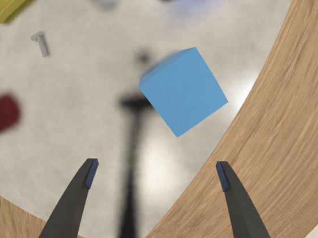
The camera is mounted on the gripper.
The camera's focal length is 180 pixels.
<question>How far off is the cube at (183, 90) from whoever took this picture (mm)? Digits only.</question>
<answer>155</answer>
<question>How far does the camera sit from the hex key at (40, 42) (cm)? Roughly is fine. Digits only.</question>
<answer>17</answer>
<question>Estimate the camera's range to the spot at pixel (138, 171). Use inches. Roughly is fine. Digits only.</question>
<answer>10</answer>
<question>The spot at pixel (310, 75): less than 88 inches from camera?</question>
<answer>Yes</answer>
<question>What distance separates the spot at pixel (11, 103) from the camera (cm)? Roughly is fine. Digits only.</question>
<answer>20</answer>
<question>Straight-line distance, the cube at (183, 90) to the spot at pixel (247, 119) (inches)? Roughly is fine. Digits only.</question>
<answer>46</answer>
